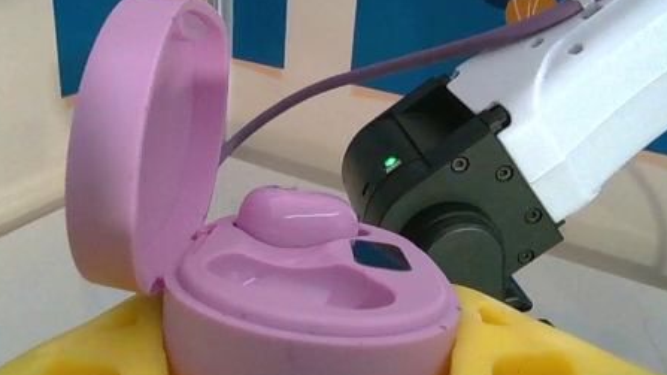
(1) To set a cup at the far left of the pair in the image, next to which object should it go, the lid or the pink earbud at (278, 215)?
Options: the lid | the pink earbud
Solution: the lid
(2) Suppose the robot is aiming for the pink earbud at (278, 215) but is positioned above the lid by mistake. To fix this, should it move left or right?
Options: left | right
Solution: right
